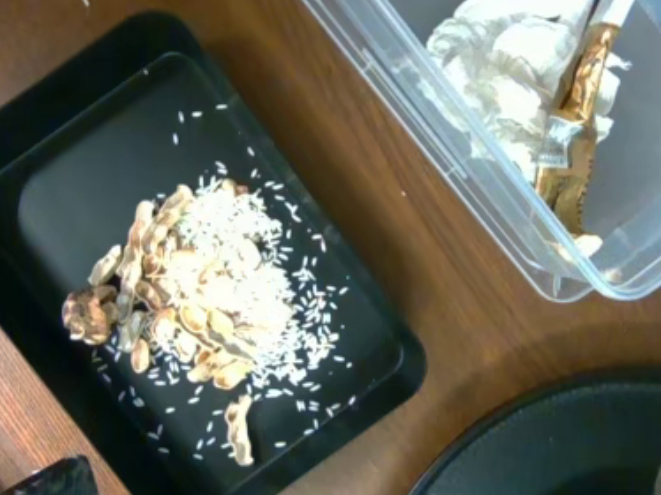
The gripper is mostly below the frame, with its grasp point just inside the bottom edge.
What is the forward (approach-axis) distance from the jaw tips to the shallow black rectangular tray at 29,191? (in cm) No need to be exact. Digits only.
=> 28
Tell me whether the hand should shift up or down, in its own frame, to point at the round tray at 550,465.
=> down
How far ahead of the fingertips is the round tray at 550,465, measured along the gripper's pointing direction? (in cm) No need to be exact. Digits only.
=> 22
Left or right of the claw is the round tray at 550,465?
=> right
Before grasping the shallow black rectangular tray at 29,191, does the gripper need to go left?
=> Yes.
